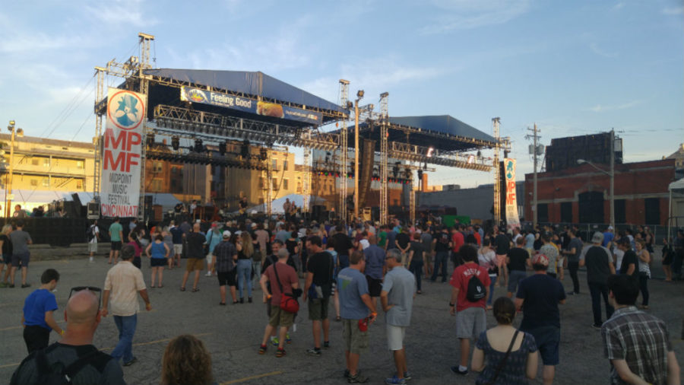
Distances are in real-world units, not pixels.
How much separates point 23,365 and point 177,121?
2458 cm

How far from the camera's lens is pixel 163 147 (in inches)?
1108

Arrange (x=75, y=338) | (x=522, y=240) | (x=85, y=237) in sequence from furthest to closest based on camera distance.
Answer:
(x=85, y=237) → (x=522, y=240) → (x=75, y=338)

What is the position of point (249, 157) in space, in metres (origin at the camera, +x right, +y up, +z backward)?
(-6.59, 2.52, -30.56)

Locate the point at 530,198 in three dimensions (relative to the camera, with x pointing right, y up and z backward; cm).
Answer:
(1959, -67, -4444)

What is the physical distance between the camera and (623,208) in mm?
37469

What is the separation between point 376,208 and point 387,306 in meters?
33.5

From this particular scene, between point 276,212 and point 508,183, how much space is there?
18.4 metres

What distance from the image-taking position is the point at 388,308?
5.33 m

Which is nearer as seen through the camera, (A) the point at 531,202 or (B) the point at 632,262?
(B) the point at 632,262

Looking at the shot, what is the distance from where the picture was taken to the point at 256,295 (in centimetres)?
1123

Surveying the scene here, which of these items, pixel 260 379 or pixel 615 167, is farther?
pixel 615 167

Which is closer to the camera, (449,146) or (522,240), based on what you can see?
(522,240)

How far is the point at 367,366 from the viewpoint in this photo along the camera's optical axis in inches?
235

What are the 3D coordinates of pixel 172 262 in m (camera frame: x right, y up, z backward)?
(-6.36, -2.61, -16.11)

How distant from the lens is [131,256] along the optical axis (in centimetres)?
606

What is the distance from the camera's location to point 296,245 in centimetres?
1169

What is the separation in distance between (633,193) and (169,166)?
50.7 meters

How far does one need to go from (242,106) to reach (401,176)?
58.5 ft

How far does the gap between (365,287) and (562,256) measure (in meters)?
11.4

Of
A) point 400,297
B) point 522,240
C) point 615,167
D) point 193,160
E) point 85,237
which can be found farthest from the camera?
point 615,167

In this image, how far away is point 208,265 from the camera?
14109mm

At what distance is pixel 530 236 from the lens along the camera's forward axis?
45.8ft
